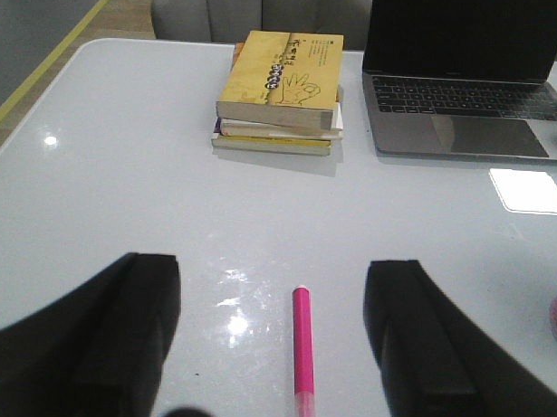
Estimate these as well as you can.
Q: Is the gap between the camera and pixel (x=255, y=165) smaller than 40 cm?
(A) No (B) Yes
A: (A) No
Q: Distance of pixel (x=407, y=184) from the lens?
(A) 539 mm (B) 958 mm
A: (A) 539 mm
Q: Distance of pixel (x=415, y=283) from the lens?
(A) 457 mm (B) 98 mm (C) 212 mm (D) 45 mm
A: (B) 98 mm
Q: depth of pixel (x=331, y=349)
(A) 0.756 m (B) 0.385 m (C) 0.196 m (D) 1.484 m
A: (B) 0.385 m
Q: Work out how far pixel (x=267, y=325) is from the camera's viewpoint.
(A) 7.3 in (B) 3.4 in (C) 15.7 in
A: (C) 15.7 in
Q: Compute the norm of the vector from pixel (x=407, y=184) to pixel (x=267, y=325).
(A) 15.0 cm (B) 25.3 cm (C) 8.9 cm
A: (B) 25.3 cm
